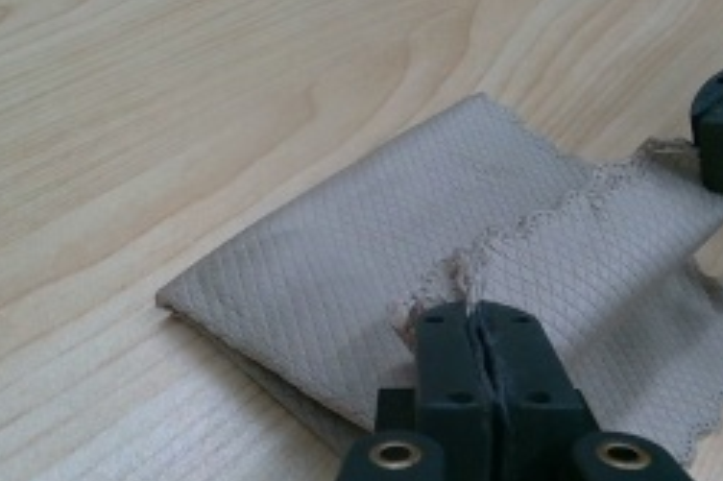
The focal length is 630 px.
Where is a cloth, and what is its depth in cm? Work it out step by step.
Pixel: (470, 217)
Opposite edges: (195, 265), (722, 282)
Size in the image = √((722 - 195)² + (282 - 265)²) = 527 px
Physical size ≈ 15.0 cm
Distance from the camera = focal length · physical size / size in the image = 630 · 15.0 / 527 = 17.9 cm
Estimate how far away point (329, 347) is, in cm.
13.7
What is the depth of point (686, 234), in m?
0.136
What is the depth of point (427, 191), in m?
0.182
